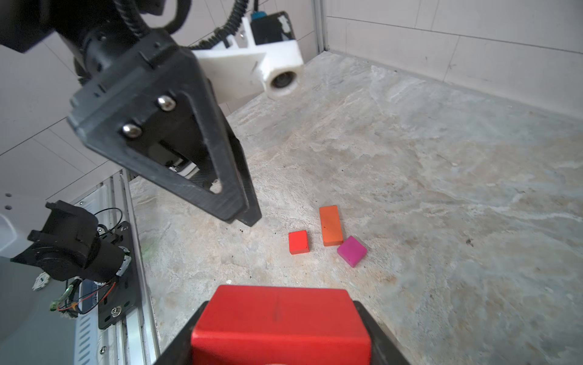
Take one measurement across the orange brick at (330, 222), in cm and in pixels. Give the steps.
Actual size ≈ 6.1 cm
Edges: (328, 206), (334, 245)
Size in the image = sqrt((334 - 328)^2 + (245 - 206)^2) = 39 px
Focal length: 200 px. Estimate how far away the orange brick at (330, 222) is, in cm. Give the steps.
Distance from the camera = focal length * actual size / size in the image = 200 * 6.1 / 39 = 31.3 cm
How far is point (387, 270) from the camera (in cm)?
28.2
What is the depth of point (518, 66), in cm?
37.0
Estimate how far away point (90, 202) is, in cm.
55.1
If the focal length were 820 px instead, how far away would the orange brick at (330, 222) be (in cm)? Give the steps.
Distance from the camera = focal length * actual size / size in the image = 820 * 6.1 / 39 = 128.3 cm
